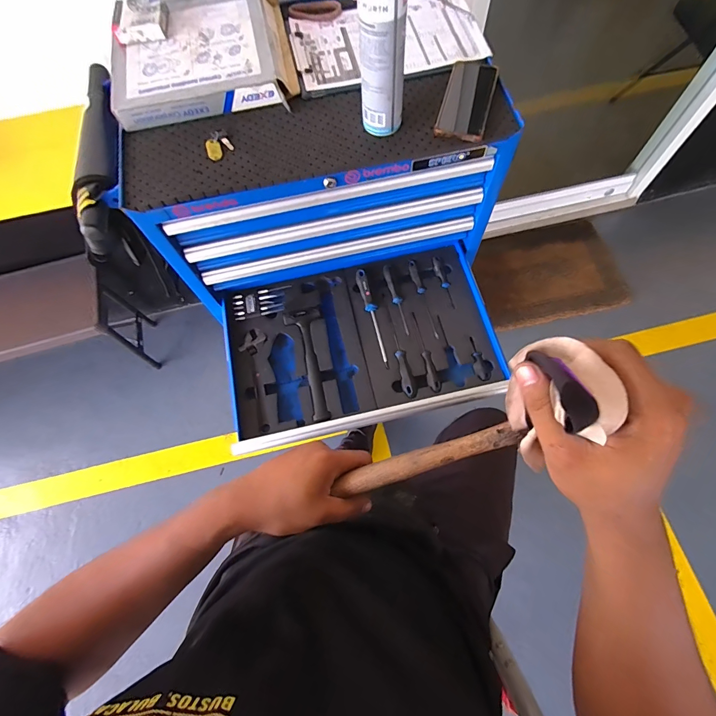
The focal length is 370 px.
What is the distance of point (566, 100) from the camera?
79.94 inches

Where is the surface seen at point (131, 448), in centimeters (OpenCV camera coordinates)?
(-95.4, 38.3, 158.1)

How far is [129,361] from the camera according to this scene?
5.058 ft

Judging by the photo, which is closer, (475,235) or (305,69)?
(305,69)

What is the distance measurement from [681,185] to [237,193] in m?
2.26

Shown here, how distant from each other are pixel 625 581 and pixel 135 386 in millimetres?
1734

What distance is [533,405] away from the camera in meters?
0.24

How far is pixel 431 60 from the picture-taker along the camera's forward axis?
701mm

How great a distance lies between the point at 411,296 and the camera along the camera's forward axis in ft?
2.92

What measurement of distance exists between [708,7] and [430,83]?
1576 mm

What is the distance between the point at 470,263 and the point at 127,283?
1.25 metres

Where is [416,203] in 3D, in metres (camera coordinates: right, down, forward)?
(0.120, -0.311, 0.769)

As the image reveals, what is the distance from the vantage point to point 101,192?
26.24 inches

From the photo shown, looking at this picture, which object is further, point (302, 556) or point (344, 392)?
point (344, 392)

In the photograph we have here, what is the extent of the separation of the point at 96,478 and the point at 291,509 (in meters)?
1.49

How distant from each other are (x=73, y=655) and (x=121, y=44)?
2.993ft

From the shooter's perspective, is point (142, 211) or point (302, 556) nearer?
point (302, 556)

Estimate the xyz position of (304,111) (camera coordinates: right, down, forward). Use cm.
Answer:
(-9.3, -42.9, 67.6)

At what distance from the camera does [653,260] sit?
7.316 ft

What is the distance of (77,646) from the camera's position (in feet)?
0.99

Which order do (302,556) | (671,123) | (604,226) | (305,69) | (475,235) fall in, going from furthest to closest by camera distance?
(604,226) > (671,123) > (475,235) > (305,69) > (302,556)

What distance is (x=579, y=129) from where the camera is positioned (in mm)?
1836

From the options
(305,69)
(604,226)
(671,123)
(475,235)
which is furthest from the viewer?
(604,226)
